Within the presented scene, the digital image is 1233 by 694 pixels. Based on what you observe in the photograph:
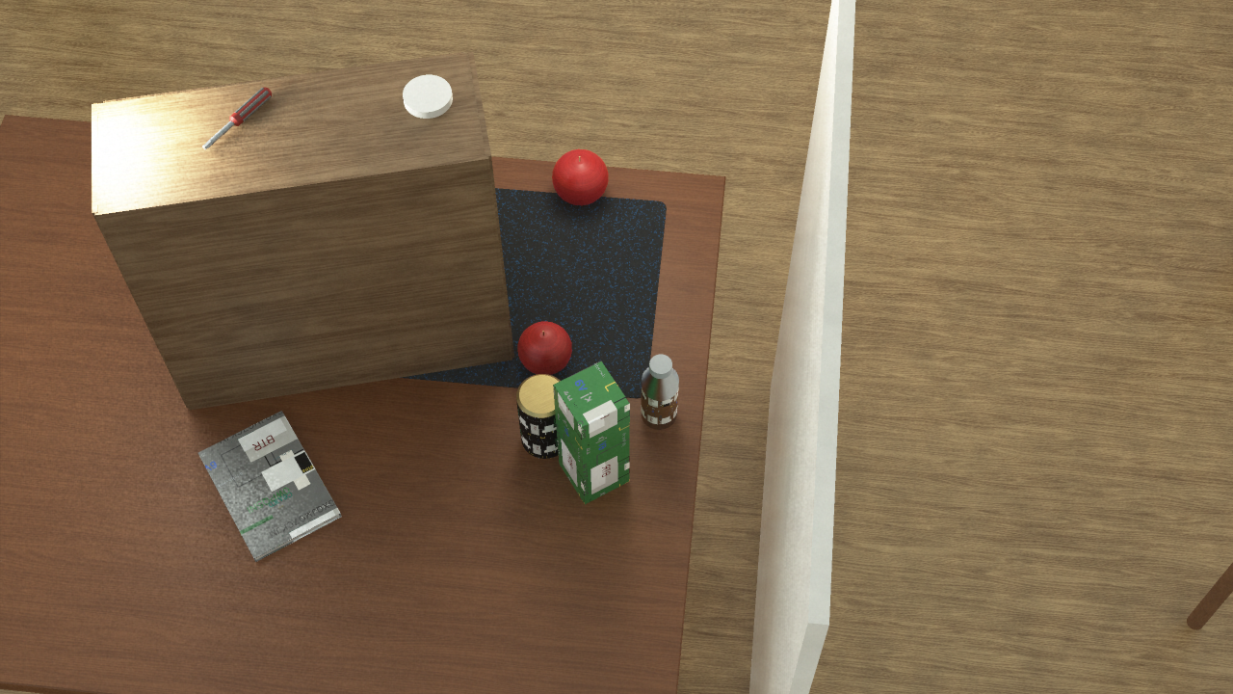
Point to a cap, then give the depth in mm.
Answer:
(427,96), 1838 mm

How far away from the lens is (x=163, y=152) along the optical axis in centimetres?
181.1

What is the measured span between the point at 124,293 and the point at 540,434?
0.675 metres

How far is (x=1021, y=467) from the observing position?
9.200ft

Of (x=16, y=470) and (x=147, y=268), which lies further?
(x=16, y=470)

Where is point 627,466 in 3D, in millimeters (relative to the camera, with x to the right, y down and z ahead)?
(15, 157, 2045)

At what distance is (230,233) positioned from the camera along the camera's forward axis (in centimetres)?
183.5

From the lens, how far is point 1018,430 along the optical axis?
112.00 inches

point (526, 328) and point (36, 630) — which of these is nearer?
point (36, 630)

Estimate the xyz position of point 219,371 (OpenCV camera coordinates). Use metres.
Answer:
(-0.532, 0.033, 2.078)

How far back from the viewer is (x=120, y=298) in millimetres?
2246

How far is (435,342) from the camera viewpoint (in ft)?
6.934

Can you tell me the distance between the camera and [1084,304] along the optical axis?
2989 mm

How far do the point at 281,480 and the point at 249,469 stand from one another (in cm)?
4.9

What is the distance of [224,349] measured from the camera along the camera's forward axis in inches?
80.18

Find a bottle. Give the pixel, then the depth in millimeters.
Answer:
(659, 393), 2048 millimeters

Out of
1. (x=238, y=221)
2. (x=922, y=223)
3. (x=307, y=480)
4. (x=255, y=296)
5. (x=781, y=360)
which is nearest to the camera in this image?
(x=238, y=221)

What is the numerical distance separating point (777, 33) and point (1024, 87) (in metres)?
0.535

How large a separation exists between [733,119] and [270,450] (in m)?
1.473
